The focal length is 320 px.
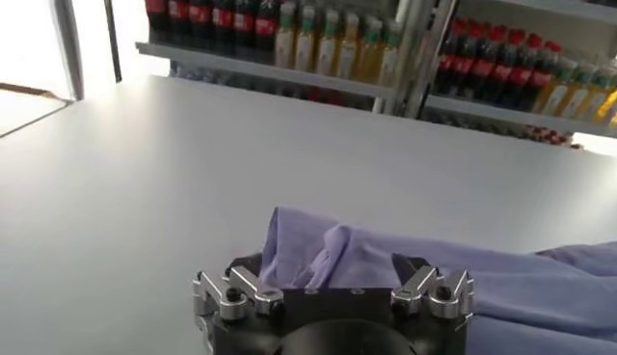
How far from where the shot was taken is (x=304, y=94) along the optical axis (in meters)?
1.315

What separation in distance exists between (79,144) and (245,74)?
1.018 meters

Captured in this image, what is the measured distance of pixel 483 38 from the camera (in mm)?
1071

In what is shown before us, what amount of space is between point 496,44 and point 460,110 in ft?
0.766

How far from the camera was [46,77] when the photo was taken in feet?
5.648

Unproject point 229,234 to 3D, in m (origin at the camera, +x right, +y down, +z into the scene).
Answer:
(-0.071, 0.047, 0.285)

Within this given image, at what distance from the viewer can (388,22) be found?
1071mm

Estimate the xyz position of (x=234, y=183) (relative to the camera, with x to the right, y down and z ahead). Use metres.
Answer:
(-0.081, 0.001, 0.351)

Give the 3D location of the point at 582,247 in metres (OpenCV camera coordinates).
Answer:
(0.294, 0.069, 0.338)

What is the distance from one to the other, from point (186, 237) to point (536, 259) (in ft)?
1.074

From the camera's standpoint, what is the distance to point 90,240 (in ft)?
0.827

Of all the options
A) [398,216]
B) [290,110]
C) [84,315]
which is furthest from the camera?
[290,110]

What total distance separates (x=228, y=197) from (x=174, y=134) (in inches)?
6.02

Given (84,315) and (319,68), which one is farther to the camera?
(319,68)

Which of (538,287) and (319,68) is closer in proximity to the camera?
(538,287)

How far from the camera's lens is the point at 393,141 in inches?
20.75

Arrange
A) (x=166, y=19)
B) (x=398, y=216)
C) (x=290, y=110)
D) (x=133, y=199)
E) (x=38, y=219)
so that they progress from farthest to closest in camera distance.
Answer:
(x=166, y=19), (x=290, y=110), (x=398, y=216), (x=133, y=199), (x=38, y=219)

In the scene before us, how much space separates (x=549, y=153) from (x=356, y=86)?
0.638 metres

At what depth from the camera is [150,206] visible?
0.975 feet

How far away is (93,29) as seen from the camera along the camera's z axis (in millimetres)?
1594

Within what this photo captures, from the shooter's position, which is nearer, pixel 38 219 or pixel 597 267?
pixel 38 219

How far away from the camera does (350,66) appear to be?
108.7 cm

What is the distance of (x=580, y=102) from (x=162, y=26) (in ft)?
4.864
